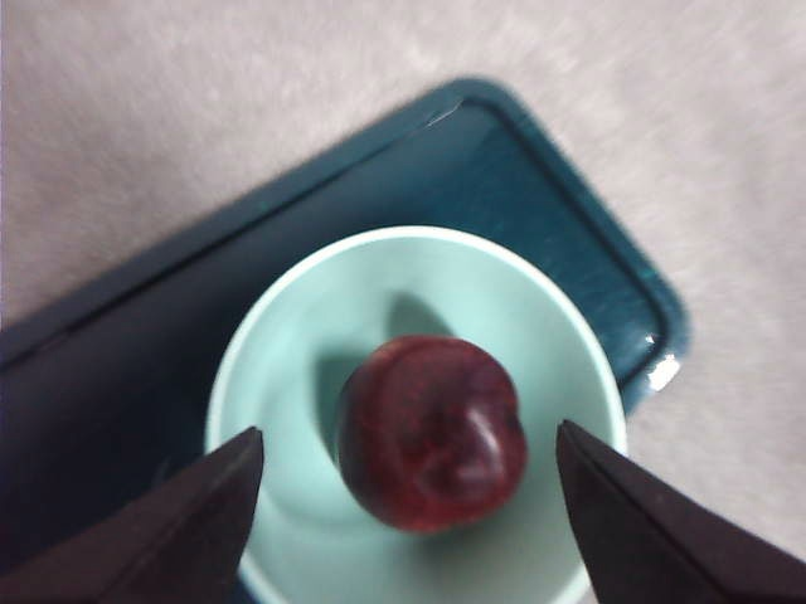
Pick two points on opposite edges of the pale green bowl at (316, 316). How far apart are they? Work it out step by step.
True size ≈ 12.6 cm
Opposite edges: (208, 415), (622, 415)
Apparent size = 622 − 208 = 414 px
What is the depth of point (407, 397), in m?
0.162
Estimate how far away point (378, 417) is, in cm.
16.3
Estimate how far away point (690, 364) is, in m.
0.261
